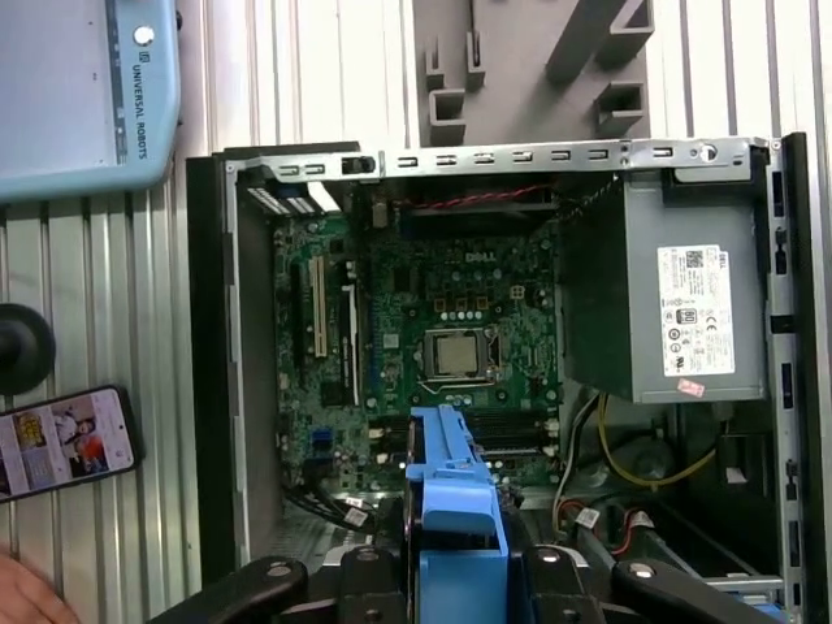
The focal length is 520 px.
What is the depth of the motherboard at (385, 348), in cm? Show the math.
Real size: about 24.2 cm
Opposite edges: (278, 352), (556, 344)
Size in the image = sqrt((556 - 278)^2 + (352 - 344)^2) = 278 px
Distance from the camera = focal length * real size / size in the image = 520 * 24.2 / 278 = 45.3 cm
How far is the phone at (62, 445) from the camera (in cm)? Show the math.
Real size: about 7.8 cm
Opposite edges: (51, 399), (72, 484)
Size in the image = sqrt((72 - 51)^2 + (484 - 399)^2) = 88 px
Distance from the camera = focal length * real size / size in the image = 520 * 7.8 / 88 = 46.1 cm
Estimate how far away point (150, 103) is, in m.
0.428
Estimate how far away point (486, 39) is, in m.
0.458
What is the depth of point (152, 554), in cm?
46.6
